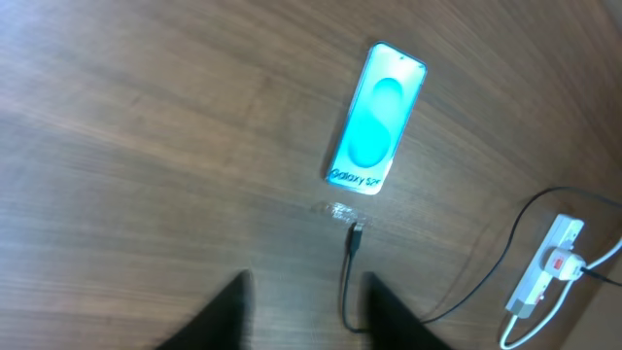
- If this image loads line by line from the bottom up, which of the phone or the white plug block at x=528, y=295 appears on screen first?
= the white plug block
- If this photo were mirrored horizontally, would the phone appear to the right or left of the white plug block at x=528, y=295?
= right
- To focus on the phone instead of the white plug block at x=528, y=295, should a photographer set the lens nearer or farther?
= nearer
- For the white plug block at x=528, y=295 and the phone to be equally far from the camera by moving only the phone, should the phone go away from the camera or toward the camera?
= away from the camera
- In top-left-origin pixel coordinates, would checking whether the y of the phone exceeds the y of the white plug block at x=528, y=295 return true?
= no
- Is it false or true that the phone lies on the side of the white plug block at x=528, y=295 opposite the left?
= false
